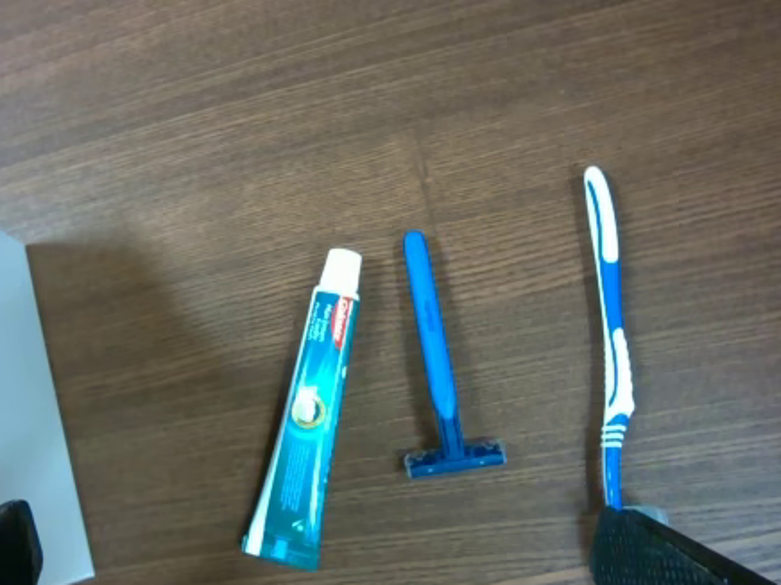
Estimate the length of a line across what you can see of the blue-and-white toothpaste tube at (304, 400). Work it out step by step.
Actual size ≈ 13.9 cm
Edge pixels: (279, 563), (326, 259)
Apparent size = sqrt((326 - 279)^2 + (563 - 259)^2) = 308 px
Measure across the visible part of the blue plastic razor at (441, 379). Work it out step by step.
Actual size ≈ 11.1 cm
Edge pixels: (417, 232), (457, 472)
Apparent size = sqrt((457 - 417)^2 + (472 - 232)^2) = 243 px
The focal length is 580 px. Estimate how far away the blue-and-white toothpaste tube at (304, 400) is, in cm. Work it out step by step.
Depth = focal length * actual size / apparent size = 580 * 13.9 / 308 = 26.2 cm
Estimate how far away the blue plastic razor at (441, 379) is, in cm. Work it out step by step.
Depth = focal length * actual size / apparent size = 580 * 11.1 / 243 = 26.5 cm
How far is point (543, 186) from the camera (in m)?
0.28
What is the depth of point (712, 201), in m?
0.27
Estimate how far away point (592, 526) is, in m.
0.24
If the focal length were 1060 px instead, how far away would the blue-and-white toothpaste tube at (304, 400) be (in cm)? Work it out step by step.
Depth = focal length * actual size / apparent size = 1060 * 13.9 / 308 = 47.8 cm
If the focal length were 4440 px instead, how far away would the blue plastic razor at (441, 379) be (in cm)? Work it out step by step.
Depth = focal length * actual size / apparent size = 4440 * 11.1 / 243 = 202.8 cm
